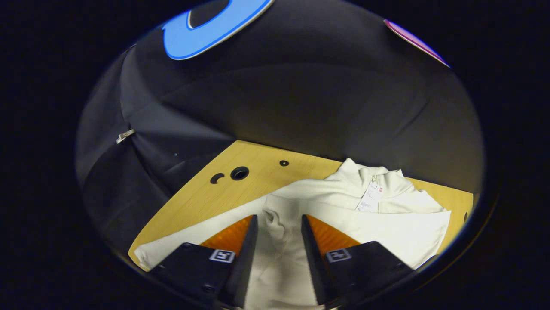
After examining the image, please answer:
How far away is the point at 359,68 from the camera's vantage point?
119 mm

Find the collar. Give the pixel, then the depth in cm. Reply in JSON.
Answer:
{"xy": [373, 174], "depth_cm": 27.3}

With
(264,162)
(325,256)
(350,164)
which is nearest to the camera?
(325,256)

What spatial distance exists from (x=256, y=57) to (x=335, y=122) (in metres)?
0.188

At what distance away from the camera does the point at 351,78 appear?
0.457 feet

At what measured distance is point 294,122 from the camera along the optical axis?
280 mm

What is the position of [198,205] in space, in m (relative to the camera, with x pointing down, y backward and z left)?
(0.130, -0.283, 0.191)

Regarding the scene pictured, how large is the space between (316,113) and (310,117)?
15 mm

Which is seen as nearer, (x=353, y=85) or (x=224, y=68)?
(x=353, y=85)

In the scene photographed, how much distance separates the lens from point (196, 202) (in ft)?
0.954

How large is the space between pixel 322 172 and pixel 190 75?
40.4cm

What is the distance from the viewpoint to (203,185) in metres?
0.336

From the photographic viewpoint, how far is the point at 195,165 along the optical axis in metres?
0.497

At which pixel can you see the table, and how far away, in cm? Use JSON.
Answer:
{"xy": [202, 198], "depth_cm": 30.1}

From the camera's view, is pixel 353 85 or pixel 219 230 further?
pixel 219 230

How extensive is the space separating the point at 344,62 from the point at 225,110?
0.285 metres

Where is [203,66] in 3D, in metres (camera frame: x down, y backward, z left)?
(-0.196, -0.175, 0.136)

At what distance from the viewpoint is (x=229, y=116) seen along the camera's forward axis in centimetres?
33.1

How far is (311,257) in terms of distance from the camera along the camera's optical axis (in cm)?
7.3
